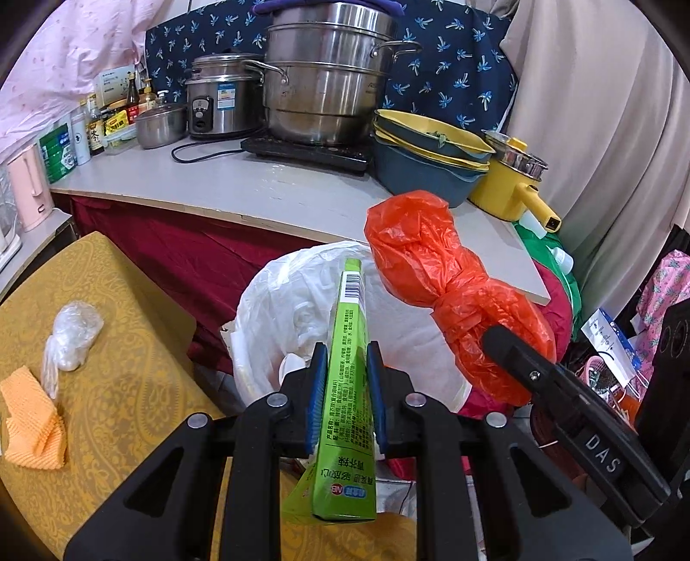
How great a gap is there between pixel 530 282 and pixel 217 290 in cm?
71.6

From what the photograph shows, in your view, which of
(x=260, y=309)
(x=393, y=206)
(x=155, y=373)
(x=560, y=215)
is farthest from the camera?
(x=560, y=215)

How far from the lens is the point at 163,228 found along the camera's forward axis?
20.60 inches

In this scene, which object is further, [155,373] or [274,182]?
[274,182]

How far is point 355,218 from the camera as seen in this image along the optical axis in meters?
0.39

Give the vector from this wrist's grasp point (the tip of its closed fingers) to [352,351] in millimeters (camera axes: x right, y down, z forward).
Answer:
(3, -2, -12)

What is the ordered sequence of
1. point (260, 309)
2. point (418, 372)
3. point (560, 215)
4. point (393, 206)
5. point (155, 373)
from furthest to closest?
point (560, 215) > point (418, 372) > point (260, 309) > point (155, 373) > point (393, 206)

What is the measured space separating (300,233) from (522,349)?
0.30 m

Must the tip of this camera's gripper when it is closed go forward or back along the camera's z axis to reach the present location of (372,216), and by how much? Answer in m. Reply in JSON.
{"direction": "forward", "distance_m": 0.037}

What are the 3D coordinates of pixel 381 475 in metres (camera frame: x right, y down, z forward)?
(0.122, 0.674, 0.730)

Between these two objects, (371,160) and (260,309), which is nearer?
(260,309)

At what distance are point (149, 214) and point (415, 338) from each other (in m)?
0.63

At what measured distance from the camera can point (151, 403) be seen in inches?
6.82

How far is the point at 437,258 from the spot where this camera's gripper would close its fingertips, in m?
0.08

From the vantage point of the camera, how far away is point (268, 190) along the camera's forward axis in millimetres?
414

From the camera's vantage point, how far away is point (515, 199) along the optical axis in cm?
45.4

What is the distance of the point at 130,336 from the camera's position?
0.706ft

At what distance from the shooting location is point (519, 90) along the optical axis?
445 mm

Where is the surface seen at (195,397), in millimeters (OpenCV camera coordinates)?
(-139, 108, 199)

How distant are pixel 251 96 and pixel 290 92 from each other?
0.872ft

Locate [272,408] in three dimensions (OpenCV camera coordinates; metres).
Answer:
(-0.023, 0.040, 0.074)

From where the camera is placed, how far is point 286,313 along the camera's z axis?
33.1cm

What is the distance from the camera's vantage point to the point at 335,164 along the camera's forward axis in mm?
485

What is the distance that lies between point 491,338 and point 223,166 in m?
0.55

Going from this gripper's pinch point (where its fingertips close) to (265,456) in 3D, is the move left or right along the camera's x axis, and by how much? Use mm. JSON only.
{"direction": "left", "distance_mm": 20}

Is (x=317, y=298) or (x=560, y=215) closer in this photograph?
(x=317, y=298)

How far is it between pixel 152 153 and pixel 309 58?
51.2 cm
